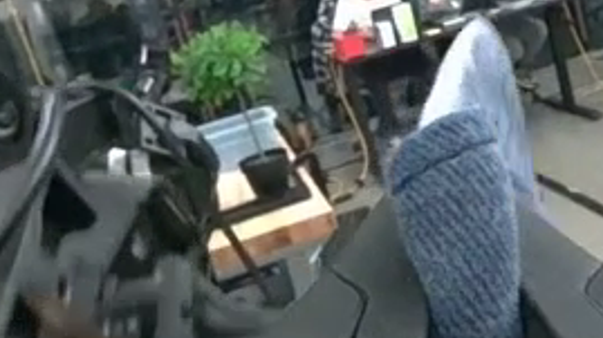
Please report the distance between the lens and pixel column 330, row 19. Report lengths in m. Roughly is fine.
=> 4.3
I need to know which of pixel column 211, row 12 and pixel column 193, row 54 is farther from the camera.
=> pixel column 211, row 12
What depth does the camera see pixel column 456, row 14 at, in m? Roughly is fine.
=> 4.3
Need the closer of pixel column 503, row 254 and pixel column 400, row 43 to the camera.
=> pixel column 503, row 254
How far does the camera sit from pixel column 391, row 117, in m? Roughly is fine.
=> 4.5
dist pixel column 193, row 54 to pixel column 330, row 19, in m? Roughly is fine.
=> 2.8
